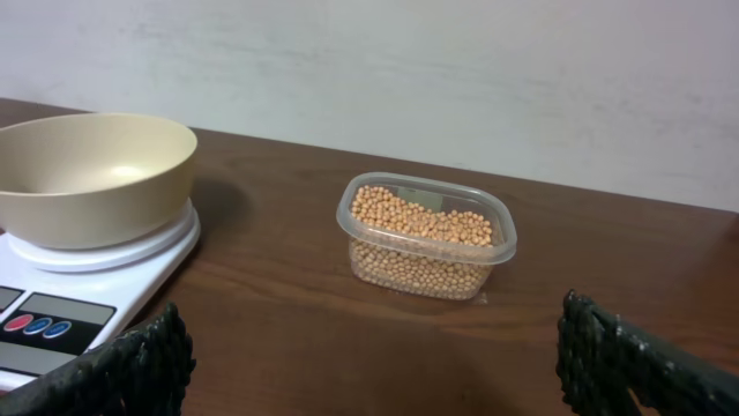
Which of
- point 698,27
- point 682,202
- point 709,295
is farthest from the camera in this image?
point 682,202

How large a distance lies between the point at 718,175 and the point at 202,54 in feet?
2.714

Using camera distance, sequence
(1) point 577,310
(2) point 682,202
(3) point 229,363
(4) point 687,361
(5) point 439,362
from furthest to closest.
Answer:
(2) point 682,202 > (5) point 439,362 > (3) point 229,363 > (1) point 577,310 > (4) point 687,361

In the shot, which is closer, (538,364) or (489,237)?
(538,364)

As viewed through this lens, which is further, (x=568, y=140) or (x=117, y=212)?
(x=568, y=140)

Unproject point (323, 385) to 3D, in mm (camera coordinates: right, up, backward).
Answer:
(-29, -125, -260)

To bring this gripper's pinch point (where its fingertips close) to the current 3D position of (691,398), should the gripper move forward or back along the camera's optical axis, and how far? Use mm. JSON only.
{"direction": "back", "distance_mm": 38}

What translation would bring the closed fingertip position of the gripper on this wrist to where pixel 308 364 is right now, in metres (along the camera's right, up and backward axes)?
(-0.042, -0.081, -0.179)

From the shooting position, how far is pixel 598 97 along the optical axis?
0.548 meters

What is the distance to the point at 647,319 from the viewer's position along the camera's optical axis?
1.166 feet

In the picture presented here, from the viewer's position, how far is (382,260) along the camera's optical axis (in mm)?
327

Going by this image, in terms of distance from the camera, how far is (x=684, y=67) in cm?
51.8

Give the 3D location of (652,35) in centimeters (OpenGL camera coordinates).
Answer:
(39.0, 23.2, -50.4)

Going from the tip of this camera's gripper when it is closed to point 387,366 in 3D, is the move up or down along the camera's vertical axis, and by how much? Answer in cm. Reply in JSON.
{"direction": "down", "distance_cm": 8.5}

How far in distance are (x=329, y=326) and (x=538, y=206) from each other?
1.229 ft

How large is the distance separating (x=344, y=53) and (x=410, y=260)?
1.190 ft

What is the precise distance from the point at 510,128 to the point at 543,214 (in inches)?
5.83

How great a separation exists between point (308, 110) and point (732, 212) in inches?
27.65

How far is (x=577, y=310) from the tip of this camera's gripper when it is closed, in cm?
5.1

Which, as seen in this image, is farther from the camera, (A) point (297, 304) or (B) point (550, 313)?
(B) point (550, 313)

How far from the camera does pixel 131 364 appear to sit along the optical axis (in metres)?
0.076

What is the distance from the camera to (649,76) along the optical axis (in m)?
0.528

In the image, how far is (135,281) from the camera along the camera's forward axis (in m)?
0.293

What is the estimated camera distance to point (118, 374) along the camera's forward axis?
0.073m

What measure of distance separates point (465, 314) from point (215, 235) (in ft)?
0.862

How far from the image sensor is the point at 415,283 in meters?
0.336

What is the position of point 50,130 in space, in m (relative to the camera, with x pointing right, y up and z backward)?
(-0.295, 0.071, -0.346)
